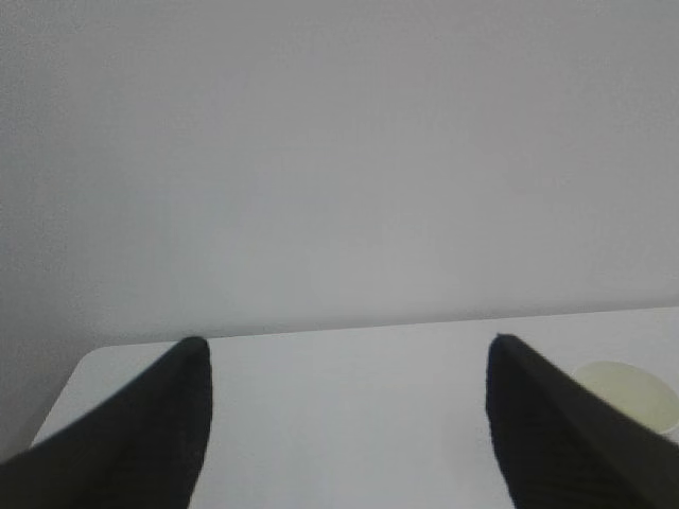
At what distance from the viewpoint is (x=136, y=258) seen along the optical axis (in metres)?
0.65

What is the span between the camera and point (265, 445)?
0.54 m

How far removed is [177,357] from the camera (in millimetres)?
101

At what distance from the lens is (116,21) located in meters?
0.51

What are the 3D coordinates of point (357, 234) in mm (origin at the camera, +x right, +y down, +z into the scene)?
(22, -3, 656)

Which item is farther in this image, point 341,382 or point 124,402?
point 341,382

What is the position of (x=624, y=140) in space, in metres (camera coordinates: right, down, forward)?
(0.334, -0.114, 0.618)

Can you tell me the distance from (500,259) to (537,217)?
72 millimetres

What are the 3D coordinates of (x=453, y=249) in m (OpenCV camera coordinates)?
(0.149, 0.016, 0.681)

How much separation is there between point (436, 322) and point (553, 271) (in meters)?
0.17

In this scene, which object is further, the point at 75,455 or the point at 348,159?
the point at 348,159

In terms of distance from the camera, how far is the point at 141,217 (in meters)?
0.62

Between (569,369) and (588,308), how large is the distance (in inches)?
6.16

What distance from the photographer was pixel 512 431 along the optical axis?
100 mm

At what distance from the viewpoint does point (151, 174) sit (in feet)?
1.94

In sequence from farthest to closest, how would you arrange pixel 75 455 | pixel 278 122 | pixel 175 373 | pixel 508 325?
1. pixel 508 325
2. pixel 278 122
3. pixel 175 373
4. pixel 75 455

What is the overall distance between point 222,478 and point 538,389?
483mm

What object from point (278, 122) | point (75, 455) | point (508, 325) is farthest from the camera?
point (508, 325)

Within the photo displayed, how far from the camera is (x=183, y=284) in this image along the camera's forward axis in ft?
2.21

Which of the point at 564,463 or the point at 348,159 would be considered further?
the point at 348,159

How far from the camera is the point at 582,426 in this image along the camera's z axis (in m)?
0.08

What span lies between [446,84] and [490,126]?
7.6 cm

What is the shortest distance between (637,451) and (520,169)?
59.2 cm
